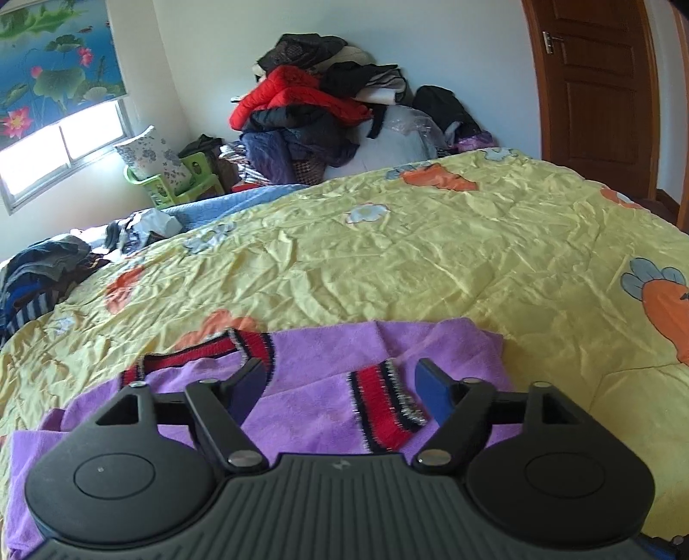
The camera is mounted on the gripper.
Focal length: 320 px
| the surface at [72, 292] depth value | 550 mm |
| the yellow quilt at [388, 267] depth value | 340 mm |
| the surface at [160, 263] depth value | 518 mm |
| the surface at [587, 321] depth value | 207 mm |
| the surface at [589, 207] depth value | 331 mm |
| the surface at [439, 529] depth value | 41 mm |
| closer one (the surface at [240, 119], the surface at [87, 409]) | The surface at [87, 409] |
